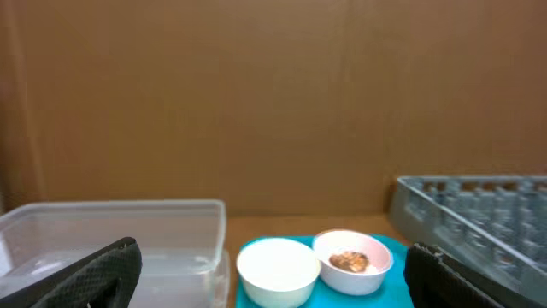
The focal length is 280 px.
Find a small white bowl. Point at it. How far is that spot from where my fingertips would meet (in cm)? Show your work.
Where the fingertips would meet: pixel (271, 253), depth ≈ 9.5 cm
Small white bowl: pixel (335, 242), depth ≈ 48.2 cm
Ahead = object depth − fingertip depth = 48.2 − 9.5 = 38.7 cm
Right of the fingertips ≈ 10.8 cm
Down from the fingertips ≈ 11.8 cm
Total distance = √(ahead² + right² + down²) = √(38.7² + 10.8² + 11.8²) = 41.9 cm
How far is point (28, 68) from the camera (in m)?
0.542
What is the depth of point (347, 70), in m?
0.583
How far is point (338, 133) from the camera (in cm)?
61.9
